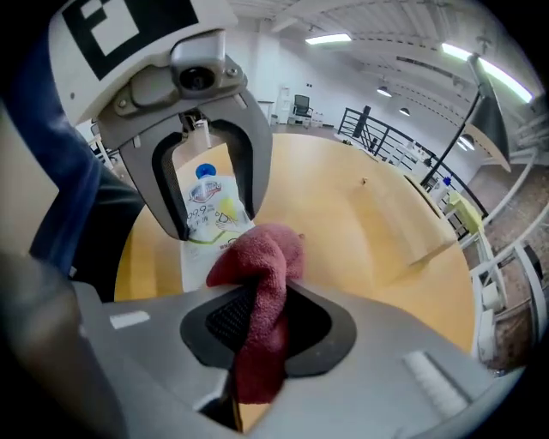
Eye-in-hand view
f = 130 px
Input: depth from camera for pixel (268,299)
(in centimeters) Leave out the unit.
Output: 7.8
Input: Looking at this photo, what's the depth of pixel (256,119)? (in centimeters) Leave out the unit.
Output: 7.0
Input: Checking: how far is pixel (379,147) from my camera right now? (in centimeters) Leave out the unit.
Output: 245.7
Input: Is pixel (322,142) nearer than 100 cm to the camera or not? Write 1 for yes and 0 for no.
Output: 1
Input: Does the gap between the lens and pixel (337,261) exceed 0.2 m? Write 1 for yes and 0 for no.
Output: 0
